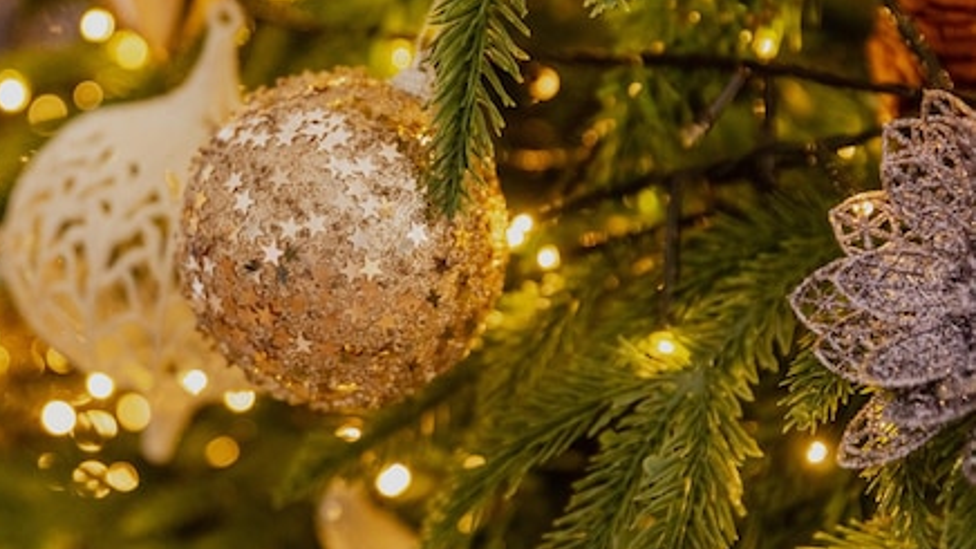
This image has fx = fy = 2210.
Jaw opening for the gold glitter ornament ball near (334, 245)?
Around 8.0 cm.
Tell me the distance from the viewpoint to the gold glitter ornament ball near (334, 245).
Around 51.9 cm.
